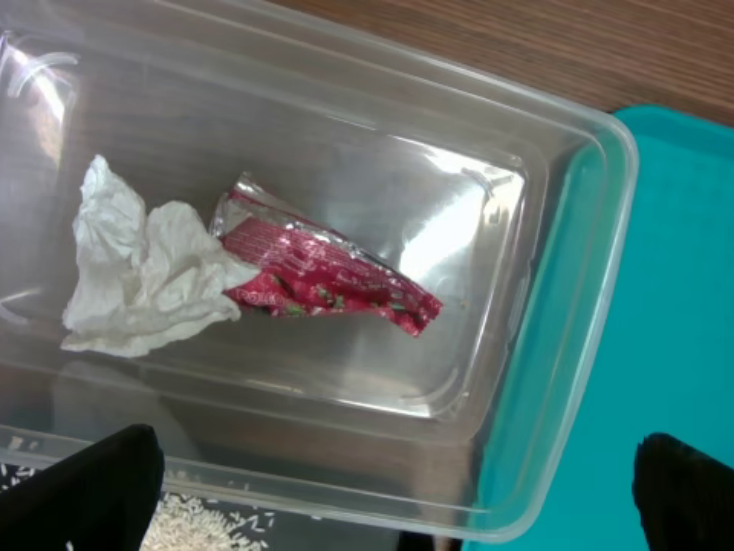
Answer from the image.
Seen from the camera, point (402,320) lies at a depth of 28.6 centimetres.
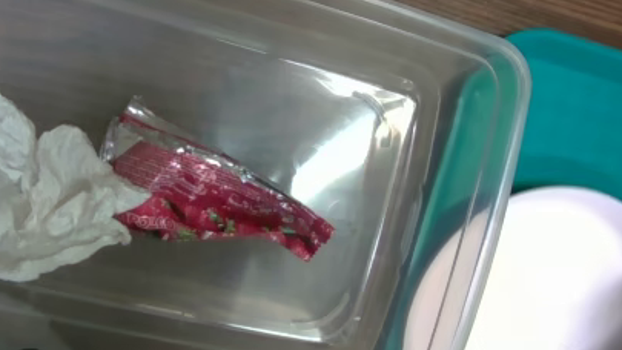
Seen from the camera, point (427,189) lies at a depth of 30.6 centimetres.
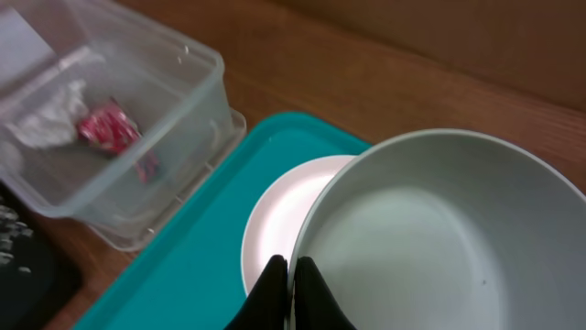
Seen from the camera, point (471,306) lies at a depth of 13.6 centimetres.
